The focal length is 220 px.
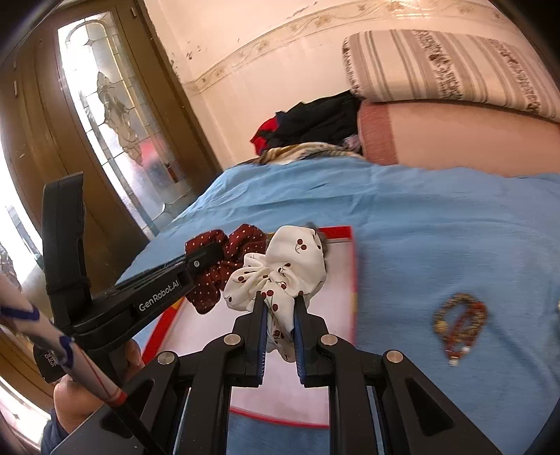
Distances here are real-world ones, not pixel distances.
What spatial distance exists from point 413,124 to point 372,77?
16.1cm

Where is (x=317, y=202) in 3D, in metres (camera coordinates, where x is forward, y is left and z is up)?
(0.429, -0.085, 0.080)

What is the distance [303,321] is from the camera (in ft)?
0.305

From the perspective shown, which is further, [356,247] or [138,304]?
[356,247]

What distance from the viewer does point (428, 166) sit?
0.437m

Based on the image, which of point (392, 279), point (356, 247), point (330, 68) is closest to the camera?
point (392, 279)

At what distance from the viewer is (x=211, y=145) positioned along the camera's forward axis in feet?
3.700

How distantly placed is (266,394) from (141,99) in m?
1.243

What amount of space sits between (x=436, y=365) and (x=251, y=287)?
19.4 cm

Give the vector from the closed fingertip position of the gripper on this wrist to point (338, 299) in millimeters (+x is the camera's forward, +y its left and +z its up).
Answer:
(117, -74, -32)

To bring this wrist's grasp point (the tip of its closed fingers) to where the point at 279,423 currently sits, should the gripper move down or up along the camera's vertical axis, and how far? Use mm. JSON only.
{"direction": "down", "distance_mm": 136}

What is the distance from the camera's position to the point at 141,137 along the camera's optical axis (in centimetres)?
81.0

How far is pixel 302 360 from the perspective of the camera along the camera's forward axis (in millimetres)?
72

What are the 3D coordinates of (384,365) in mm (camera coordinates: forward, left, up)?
(61, -39, -45)

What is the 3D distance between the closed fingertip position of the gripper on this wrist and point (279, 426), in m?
0.140

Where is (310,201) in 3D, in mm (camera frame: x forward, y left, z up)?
(439, -71, 85)

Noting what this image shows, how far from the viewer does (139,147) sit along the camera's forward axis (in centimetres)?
81.5

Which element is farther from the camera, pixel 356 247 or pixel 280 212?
pixel 280 212

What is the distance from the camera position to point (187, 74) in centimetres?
88.1

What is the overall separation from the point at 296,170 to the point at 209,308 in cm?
48.8

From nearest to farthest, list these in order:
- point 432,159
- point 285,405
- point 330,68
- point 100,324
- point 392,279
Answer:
point 100,324 < point 285,405 < point 392,279 < point 432,159 < point 330,68

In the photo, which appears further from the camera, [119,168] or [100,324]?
[119,168]

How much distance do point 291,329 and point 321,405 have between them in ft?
0.403

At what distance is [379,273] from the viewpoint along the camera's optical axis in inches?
10.10

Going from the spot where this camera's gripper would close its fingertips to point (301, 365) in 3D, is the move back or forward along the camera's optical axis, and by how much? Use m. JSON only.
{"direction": "back", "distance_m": 0.058}

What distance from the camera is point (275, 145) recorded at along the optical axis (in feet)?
2.463

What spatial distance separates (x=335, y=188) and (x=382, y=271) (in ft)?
0.873
